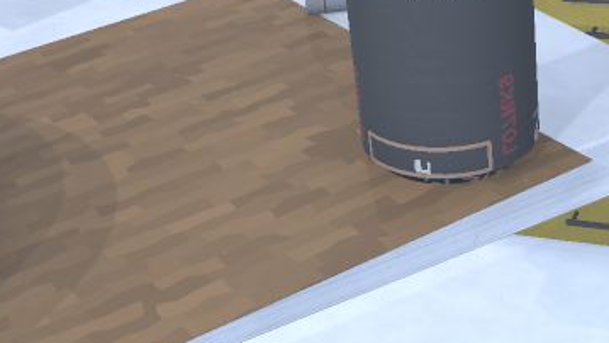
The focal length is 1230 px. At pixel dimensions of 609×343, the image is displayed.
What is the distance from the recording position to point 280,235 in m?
0.48

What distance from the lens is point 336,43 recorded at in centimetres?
63.5

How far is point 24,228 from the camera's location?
50.9 centimetres

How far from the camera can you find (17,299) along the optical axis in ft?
1.52

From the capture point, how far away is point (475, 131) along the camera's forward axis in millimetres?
480

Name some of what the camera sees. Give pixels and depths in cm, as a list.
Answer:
- jar [443, 34]: 45.9 cm
